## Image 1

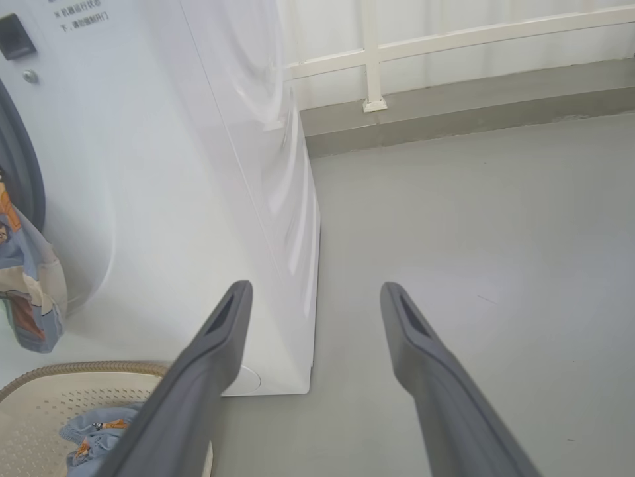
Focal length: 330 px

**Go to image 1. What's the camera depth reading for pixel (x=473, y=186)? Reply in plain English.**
Seen from the camera, pixel (x=473, y=186) lies at a depth of 0.779 m.

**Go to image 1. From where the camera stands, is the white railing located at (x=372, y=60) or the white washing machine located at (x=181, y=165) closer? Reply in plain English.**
The white railing located at (x=372, y=60) and the white washing machine located at (x=181, y=165) differ in depth, and the closer of them is the white washing machine.

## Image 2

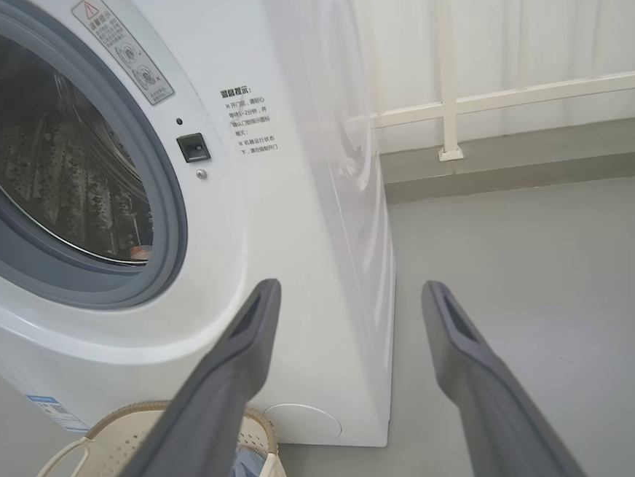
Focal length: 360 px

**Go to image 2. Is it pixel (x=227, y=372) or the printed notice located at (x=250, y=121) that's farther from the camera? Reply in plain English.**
Out of pixel (x=227, y=372) and the printed notice located at (x=250, y=121), the one further from the camera is the printed notice located at (x=250, y=121).

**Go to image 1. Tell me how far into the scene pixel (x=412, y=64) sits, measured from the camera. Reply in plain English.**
Along the camera's viewing axis, pixel (x=412, y=64) is 1.086 m out.

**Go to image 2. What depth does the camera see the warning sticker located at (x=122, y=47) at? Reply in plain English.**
The depth of the warning sticker located at (x=122, y=47) is 0.274 m.

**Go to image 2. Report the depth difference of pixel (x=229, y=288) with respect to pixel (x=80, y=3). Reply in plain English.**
The distance from the camera to pixel (x=229, y=288) exceeds that to pixel (x=80, y=3) by 0.111 m.

